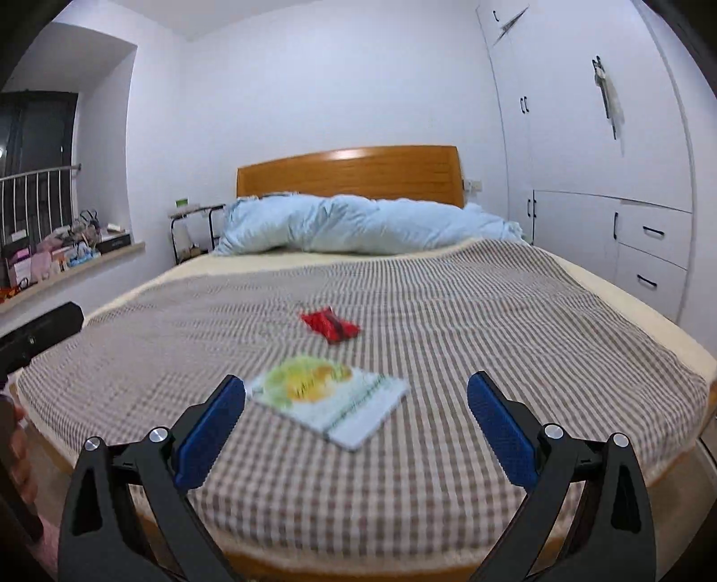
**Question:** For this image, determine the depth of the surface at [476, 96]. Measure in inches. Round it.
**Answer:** 64

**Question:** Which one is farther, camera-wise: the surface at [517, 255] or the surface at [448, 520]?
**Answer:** surface at [517, 255]

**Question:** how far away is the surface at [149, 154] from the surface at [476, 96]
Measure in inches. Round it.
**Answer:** 102

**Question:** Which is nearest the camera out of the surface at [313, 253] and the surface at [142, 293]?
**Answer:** surface at [142, 293]

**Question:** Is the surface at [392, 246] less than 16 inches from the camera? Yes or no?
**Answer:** no

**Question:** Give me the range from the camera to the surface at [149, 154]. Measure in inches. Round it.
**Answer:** 57

